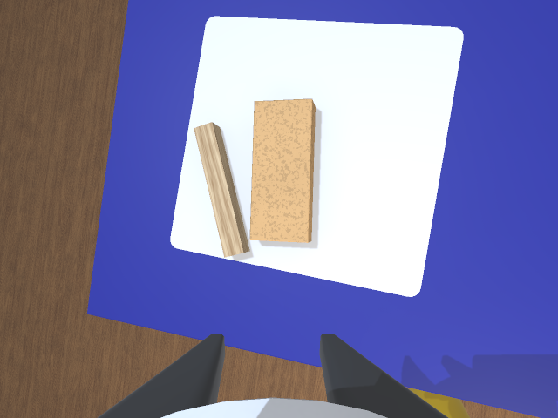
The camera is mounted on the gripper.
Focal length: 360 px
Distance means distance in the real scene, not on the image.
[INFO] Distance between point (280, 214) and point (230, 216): 2 inches
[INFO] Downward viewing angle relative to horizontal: 77 degrees
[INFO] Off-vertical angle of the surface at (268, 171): 90 degrees
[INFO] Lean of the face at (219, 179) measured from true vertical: 90 degrees
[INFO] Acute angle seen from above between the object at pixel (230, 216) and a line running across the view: 76 degrees
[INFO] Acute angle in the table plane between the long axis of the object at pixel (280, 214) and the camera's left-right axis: 88 degrees
